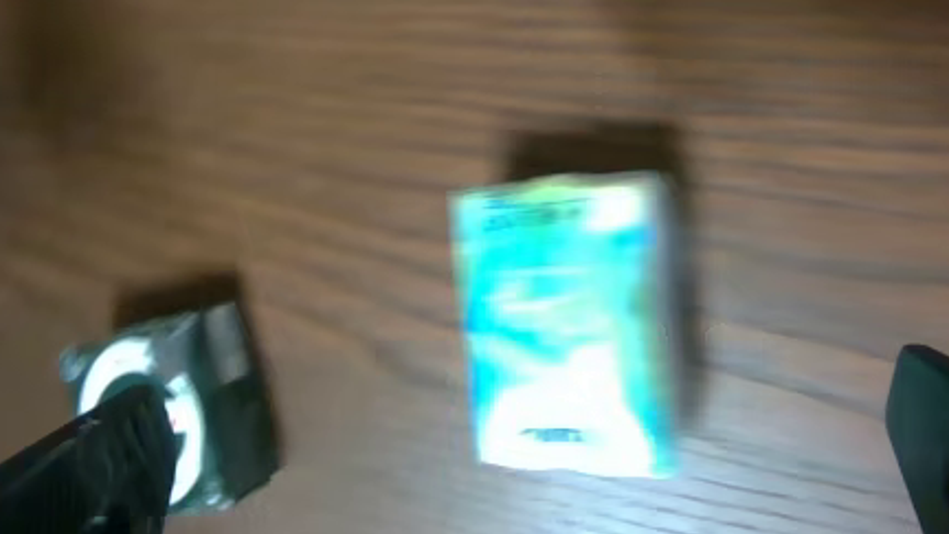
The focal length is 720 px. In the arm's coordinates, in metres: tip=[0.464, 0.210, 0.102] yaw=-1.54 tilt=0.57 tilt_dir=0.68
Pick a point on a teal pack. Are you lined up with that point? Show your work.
Teal pack: at (565, 324)
Going straight down, the gripper lands at: (631, 324)
Error right in the image: about -0.015 m
Error up in the image: about -0.001 m
Image right, in the arm's axes = (cos(yaw), sin(yaw)) = (cos(-1.54), sin(-1.54)) = (0.031, -1.000)
Image up, in the arm's axes = (-sin(yaw), cos(yaw)) = (1.000, 0.031)
Move = error right * image right + error up * image up = -0.015 * (0.031, -1.000) + (-0.001) * (1.000, 0.031) = (-0.001, 0.015) m
Goal = tip + move = (0.464, 0.210) + (-0.001, 0.015) = (0.463, 0.225) m
Length of the move = sqrt((-0.001)^2 + 0.015^2) = 0.015 m
Lined up (within 0.02 m)? 0.015 < 0.02, so yes
